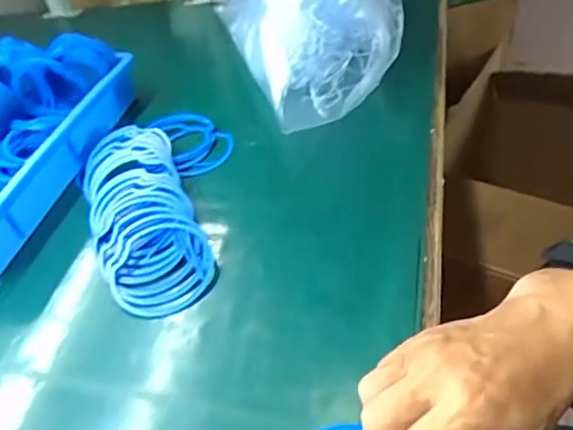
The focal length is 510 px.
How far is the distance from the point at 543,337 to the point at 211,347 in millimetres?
236

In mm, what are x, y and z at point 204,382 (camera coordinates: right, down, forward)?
(-61, 126, 380)

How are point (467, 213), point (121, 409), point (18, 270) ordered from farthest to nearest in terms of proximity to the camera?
point (467, 213) > point (18, 270) > point (121, 409)

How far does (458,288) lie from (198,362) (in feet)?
2.238

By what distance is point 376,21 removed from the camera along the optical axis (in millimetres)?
602

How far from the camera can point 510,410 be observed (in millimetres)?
261

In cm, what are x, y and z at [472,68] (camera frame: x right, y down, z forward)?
(50.3, -39.6, 136.2)

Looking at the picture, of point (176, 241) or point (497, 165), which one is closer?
point (176, 241)

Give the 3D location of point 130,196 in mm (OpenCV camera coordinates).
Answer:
(-158, -19, 511)

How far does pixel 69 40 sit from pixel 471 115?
0.897m

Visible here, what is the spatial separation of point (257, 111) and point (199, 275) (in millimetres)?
830

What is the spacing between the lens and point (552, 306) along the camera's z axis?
29.8 centimetres

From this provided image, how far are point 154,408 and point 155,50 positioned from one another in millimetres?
947

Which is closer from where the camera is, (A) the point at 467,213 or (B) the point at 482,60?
(A) the point at 467,213

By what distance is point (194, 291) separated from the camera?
43.6 cm

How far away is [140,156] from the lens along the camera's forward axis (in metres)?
0.557

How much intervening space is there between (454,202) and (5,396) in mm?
764

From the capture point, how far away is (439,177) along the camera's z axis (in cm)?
49.5

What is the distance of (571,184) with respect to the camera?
52.81 inches

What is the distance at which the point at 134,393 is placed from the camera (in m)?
0.379

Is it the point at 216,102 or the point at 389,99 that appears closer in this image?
the point at 389,99

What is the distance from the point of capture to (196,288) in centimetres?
43.9

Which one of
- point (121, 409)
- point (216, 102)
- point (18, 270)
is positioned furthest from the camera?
point (216, 102)
